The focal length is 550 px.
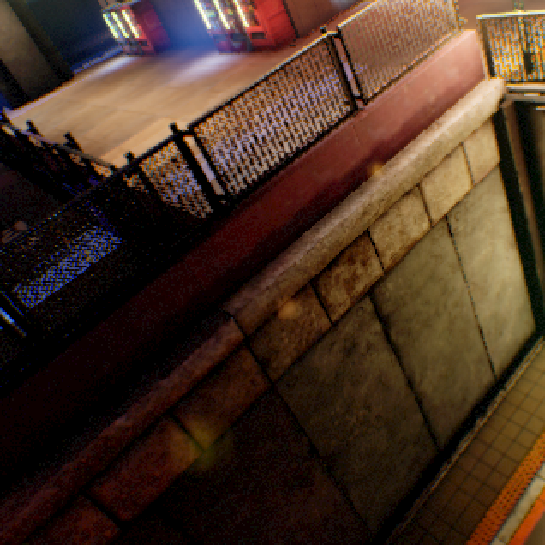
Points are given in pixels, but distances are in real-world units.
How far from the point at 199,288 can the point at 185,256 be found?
474 mm

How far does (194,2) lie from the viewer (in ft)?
62.4

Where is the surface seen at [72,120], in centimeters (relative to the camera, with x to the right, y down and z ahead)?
(-658, -518, 1907)

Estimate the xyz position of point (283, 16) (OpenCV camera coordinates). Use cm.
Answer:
(38, -747, 1544)

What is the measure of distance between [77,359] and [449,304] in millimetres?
6357

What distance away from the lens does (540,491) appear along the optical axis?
9778 millimetres

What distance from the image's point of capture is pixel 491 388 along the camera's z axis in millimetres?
11458

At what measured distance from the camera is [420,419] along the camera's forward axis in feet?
33.5

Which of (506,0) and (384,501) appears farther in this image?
(506,0)

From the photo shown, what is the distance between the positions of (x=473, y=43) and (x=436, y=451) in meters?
7.69

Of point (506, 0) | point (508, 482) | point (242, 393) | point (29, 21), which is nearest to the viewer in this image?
point (242, 393)

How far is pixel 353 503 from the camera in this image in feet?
31.8

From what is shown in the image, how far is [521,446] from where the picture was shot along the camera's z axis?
1050 cm

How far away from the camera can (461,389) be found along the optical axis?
35.4 feet

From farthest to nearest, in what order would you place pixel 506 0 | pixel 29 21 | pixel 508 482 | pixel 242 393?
1. pixel 29 21
2. pixel 506 0
3. pixel 508 482
4. pixel 242 393

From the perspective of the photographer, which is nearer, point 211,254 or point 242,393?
point 211,254

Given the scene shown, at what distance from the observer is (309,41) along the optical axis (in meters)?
15.2

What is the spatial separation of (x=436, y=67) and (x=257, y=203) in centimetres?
375

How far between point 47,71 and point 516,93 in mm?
21942

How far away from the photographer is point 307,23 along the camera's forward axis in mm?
15736

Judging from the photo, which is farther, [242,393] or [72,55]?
[72,55]

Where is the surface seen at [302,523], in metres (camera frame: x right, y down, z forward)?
(0.54, 3.95, 9.06)

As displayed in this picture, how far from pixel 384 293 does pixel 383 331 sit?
0.68 m
